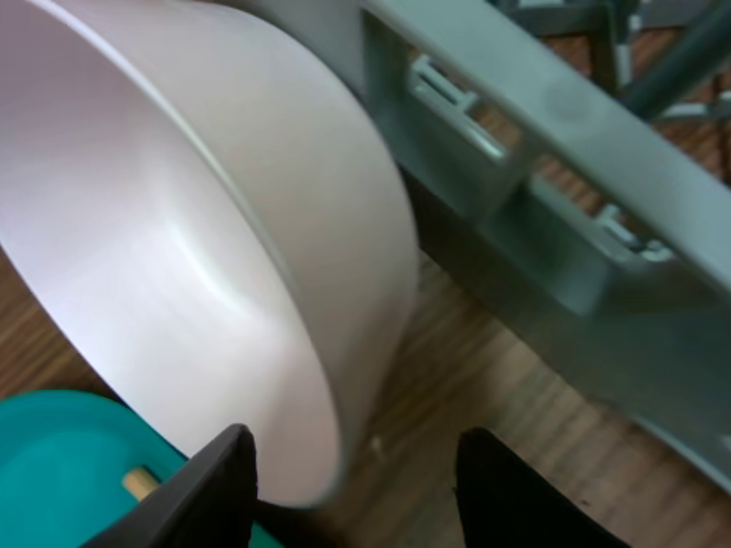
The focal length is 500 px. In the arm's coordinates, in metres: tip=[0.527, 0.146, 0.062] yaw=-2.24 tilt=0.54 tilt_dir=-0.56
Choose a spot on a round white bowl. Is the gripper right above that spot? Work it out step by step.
Round white bowl: at (177, 259)
Where the gripper would land: (368, 401)
Error right in the picture ≈ -0.057 m
Error up in the picture ≈ 0.043 m
Picture right, in the arm's axes = (cos(yaw), sin(yaw)) = (cos(-2.24), sin(-2.24)) = (-0.620, -0.784)
Picture up, in the arm's axes = (-sin(yaw), cos(yaw)) = (0.784, -0.620)
Move = error right × picture right + error up × picture up = -0.057 × (-0.620, -0.784) + 0.043 × (0.784, -0.620) = (0.069, 0.018) m
Goal = tip + move = (0.527, 0.146) + (0.069, 0.018) = (0.596, 0.164) m
Length of the move = √(0.069² + 0.018²) = 0.071 m
Lined up (within 0.02 m)? 0.071 ≥ 0.02, so no
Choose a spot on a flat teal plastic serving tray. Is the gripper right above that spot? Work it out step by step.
Flat teal plastic serving tray: at (9, 457)
Where the gripper would land: (368, 401)
Error right in the picture ≈ -0.118 m
Error up in the picture ≈ -0.020 m
Picture right, in the arm's axes = (cos(yaw), sin(yaw)) = (cos(-2.24), sin(-2.24)) = (-0.620, -0.784)
Picture up, in the arm's axes = (-sin(yaw), cos(yaw)) = (0.784, -0.620)
Move = error right × picture right + error up × picture up = -0.118 × (-0.620, -0.784) + (-0.020) × (0.784, -0.620) = (0.057, 0.105) m
Goal = tip + move = (0.527, 0.146) + (0.057, 0.105) = (0.584, 0.251) m
Length of the move = √(0.057² + 0.105²) = 0.119 m
Lined up (within 0.02 m)? 0.119 ≥ 0.02, so no
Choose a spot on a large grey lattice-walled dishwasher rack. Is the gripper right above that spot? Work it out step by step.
Large grey lattice-walled dishwasher rack: at (602, 289)
Where the gripper would land: (368, 401)
Error right in the picture ≈ 0.048 m
Error up in the picture ≈ 0.031 m
Picture right, in the arm's axes = (cos(yaw), sin(yaw)) = (cos(-2.24), sin(-2.24)) = (-0.620, -0.784)
Picture up, in the arm's axes = (-sin(yaw), cos(yaw)) = (0.784, -0.620)
Move = error right × picture right + error up × picture up = 0.048 × (-0.620, -0.784) + 0.031 × (0.784, -0.620) = (-0.005, -0.057) m
Goal = tip + move = (0.527, 0.146) + (-0.005, -0.057) = (0.522, 0.089) m
Length of the move = √((-0.005)² + (-0.057)²) = 0.057 m
Lined up (within 0.02 m)? 0.057 ≥ 0.02, so no
